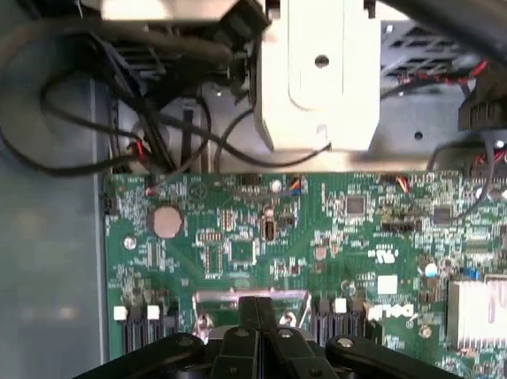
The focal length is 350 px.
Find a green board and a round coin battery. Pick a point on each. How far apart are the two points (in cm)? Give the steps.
Green board: pixel (239, 240), depth ≈ 22.7 cm
Round coin battery: pixel (165, 219), depth ≈ 22.0 cm
Gap across the image ≈ 4.9 cm
Depth gap = 22.7 − 22.0 = 0.7 cm
Total distance = √(gap across the image² + depth gap²) = √(4.9² + 0.7²) = 4.9 cm
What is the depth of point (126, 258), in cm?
22.7
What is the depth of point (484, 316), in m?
0.223
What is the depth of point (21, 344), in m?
0.133
